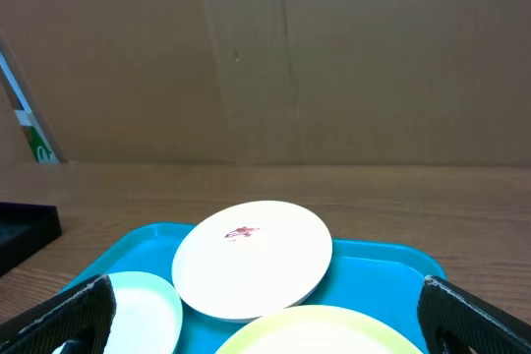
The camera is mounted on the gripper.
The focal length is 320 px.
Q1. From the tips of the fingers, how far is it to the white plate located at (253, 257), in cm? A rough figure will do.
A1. Around 31 cm

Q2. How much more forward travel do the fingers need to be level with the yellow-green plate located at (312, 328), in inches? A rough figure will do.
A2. Around 5 in

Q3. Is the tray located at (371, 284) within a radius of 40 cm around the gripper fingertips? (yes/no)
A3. Yes

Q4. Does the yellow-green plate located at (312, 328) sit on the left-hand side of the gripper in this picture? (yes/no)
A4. No

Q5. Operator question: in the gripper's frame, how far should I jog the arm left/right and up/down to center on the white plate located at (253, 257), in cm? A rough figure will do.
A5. 2 cm to the left / 19 cm down

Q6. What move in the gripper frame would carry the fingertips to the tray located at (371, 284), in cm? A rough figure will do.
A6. 11 cm to the right / 17 cm down / 19 cm forward

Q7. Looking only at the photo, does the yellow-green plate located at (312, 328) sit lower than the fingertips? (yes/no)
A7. Yes

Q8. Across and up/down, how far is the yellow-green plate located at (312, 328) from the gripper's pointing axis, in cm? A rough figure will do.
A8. 4 cm to the right / 17 cm down

